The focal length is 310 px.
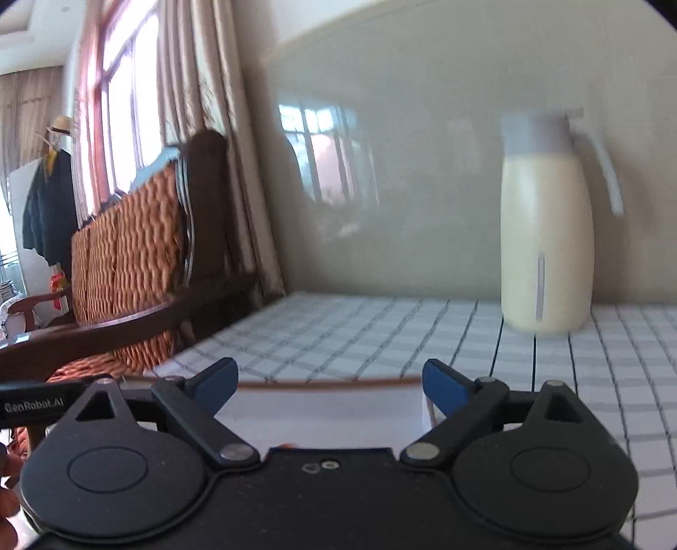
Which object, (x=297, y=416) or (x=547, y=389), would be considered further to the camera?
(x=297, y=416)

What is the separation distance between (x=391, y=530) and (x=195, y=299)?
1.893 feet

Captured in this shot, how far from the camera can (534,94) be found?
0.341 metres

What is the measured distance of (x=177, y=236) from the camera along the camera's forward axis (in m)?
0.604

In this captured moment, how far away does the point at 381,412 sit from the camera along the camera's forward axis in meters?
0.248

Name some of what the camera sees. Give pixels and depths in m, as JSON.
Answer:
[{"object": "grey lid", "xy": [538, 135], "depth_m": 0.270}]

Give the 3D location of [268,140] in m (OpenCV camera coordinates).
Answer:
(-0.146, -0.334, 0.648)

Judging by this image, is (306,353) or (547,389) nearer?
(547,389)

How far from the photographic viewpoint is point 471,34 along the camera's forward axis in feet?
1.162

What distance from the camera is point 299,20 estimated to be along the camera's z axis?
0.522 metres

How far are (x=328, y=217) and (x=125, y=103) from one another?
5.006 feet

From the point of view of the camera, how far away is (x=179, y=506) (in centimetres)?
3.8

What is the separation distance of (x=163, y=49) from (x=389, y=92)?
705mm

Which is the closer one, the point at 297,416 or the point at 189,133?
the point at 297,416

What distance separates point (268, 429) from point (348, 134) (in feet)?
1.673

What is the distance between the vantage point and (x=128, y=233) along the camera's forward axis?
0.770m

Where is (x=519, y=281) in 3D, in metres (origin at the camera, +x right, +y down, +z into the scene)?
(0.225, -0.008, 0.334)

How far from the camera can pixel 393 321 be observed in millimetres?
464
